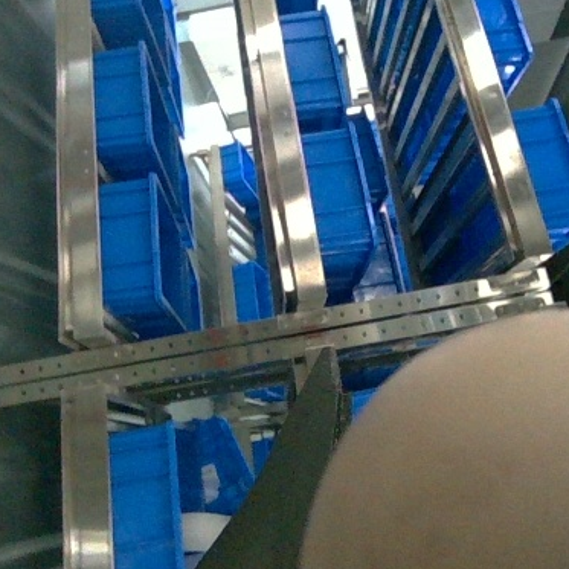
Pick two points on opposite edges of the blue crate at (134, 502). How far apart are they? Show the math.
Physical span ≈ 15.4 cm
Edges: (111, 504), (178, 500)
Apparent span = √((178 - 111)² + (504 - 500)²) = 67 px
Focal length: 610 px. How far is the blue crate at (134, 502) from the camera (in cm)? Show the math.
Depth = focal length × physical span / apparent span = 610 × 15.4 / 67 = 140.2 cm
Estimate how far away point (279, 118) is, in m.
1.689
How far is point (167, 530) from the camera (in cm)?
137.3
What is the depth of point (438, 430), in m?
0.071
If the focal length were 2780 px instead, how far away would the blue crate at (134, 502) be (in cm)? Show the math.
Depth = focal length × physical span / apparent span = 2780 × 15.4 / 67 = 639.0 cm
